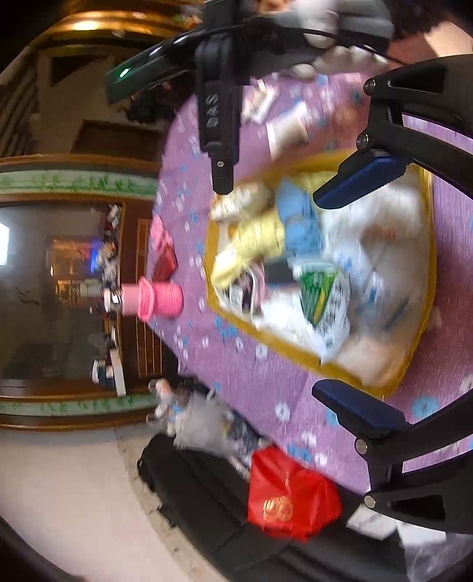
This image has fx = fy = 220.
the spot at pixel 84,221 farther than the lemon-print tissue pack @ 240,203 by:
81.6 cm
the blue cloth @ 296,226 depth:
18.3 cm
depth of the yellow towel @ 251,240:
23.8 cm
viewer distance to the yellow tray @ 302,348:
20.6 cm
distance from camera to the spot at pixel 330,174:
17.8 cm
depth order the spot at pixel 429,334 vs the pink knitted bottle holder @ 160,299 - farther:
The pink knitted bottle holder @ 160,299
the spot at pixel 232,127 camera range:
10.9 cm
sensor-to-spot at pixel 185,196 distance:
51.7 cm
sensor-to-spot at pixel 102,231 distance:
114.5 cm
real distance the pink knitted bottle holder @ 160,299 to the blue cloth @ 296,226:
38.2 cm
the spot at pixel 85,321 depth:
114.8 cm
